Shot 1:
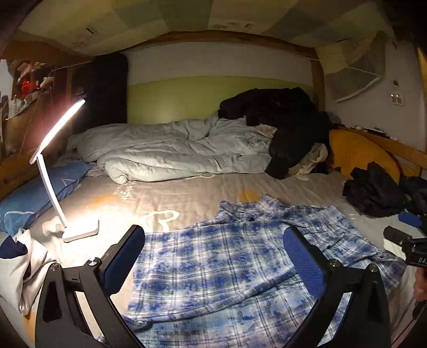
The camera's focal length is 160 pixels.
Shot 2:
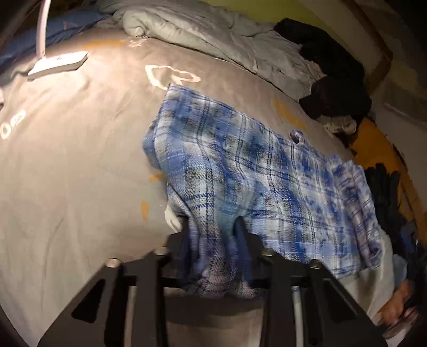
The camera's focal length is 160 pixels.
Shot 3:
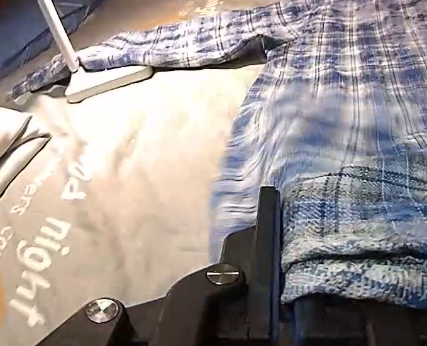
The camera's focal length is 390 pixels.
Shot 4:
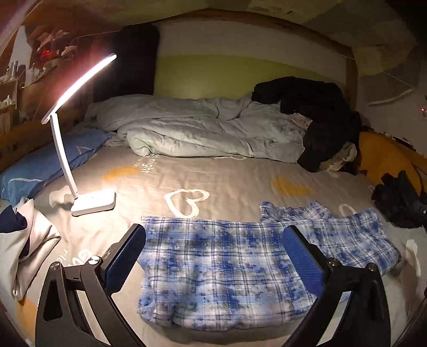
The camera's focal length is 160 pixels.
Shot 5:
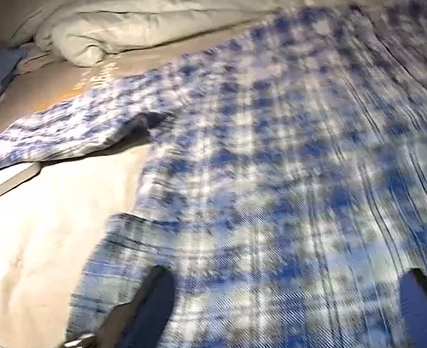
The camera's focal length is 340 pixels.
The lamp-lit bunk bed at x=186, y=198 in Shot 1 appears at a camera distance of 58 centimetres.
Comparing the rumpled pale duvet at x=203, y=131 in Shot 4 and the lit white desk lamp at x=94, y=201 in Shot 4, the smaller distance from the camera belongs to the lit white desk lamp.
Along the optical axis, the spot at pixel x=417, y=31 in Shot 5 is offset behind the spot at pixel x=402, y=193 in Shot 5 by 23 centimetres.
